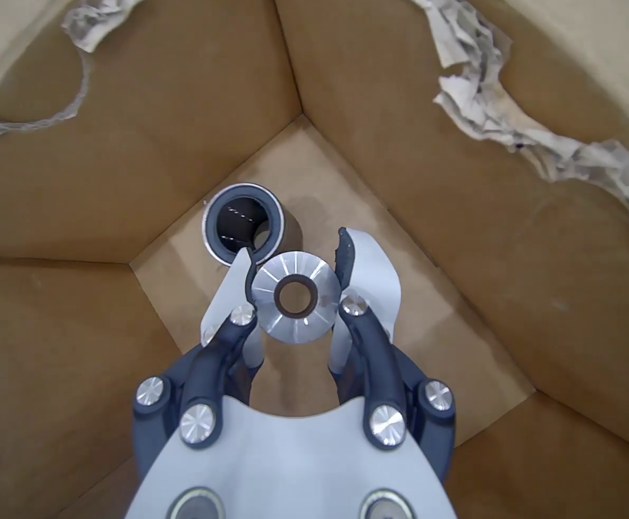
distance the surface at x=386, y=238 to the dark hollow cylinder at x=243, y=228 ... 11 cm.
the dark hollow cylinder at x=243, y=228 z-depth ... 17 cm.
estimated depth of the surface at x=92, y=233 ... 17 cm.
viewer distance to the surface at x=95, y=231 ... 17 cm.
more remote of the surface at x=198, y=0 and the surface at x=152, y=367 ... The surface at x=152, y=367.
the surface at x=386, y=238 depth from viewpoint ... 20 cm.
